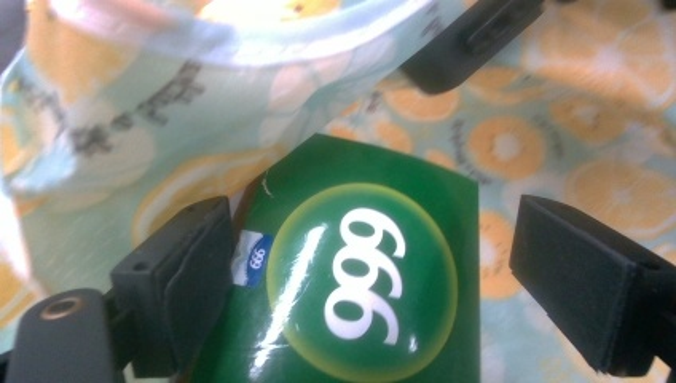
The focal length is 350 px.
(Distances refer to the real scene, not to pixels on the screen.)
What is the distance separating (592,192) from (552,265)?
0.479 ft

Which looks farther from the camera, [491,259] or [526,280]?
[491,259]

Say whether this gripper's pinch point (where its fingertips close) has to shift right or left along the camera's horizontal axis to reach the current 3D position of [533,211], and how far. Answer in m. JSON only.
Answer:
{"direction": "right", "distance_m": 0.040}

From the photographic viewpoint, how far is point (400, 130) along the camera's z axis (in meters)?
0.217

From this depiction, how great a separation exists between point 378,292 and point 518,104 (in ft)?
0.612

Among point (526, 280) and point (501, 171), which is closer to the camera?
point (526, 280)

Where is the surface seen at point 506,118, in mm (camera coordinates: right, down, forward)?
(104, -45, 214)

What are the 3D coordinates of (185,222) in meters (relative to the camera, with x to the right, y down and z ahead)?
(-0.034, 0.007, 0.077)

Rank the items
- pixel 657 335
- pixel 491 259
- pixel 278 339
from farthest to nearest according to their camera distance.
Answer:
pixel 491 259, pixel 278 339, pixel 657 335

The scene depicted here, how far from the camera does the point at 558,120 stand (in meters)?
0.210

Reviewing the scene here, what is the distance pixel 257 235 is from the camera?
0.090 meters

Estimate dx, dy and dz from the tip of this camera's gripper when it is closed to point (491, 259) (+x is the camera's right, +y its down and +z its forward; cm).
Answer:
(7.1, 2.8, 6.7)

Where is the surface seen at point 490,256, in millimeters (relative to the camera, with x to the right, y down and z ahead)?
(80, 34, 181)

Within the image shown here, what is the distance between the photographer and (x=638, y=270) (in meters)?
0.062

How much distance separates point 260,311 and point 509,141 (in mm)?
186

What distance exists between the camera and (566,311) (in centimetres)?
7.8

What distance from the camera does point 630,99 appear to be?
8.26 inches

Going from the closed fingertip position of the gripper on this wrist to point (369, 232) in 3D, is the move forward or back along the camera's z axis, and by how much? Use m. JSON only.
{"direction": "back", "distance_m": 0.027}

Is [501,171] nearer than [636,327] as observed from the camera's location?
No

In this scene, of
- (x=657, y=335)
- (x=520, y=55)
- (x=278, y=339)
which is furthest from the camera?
(x=520, y=55)

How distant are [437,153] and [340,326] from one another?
0.473 feet

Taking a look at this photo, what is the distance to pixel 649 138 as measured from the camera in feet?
0.667

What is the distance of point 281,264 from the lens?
86 millimetres

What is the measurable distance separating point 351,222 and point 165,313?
0.045 m

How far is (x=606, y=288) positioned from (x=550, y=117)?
176mm

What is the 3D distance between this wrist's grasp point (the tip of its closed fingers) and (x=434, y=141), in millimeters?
118

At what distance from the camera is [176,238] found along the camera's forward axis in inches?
2.79
